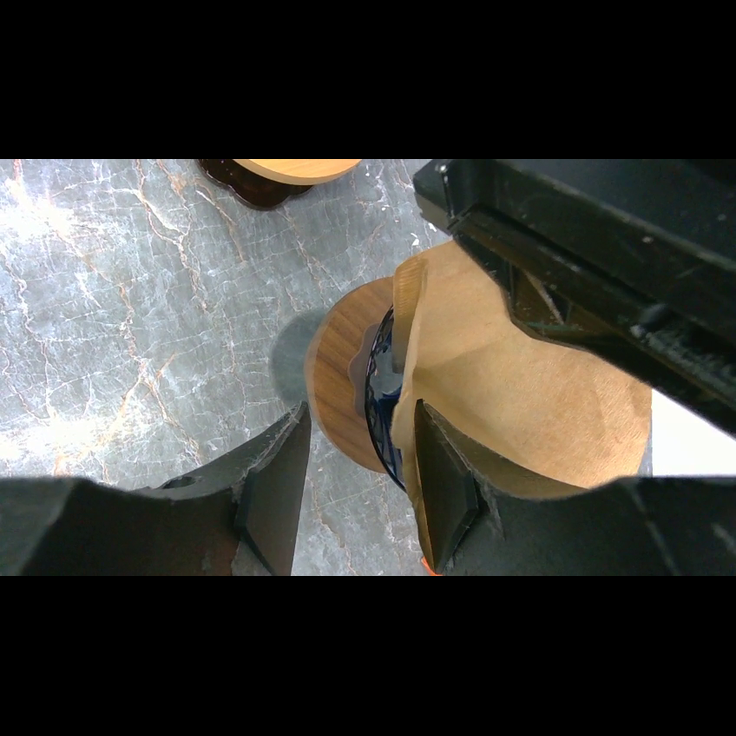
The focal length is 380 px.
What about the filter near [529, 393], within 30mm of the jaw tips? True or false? false
